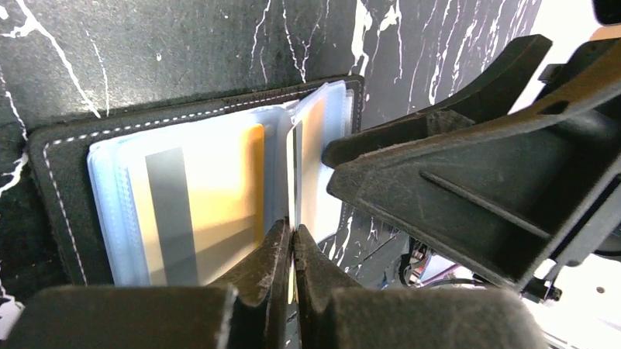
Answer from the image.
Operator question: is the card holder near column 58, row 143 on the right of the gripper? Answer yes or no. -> No.
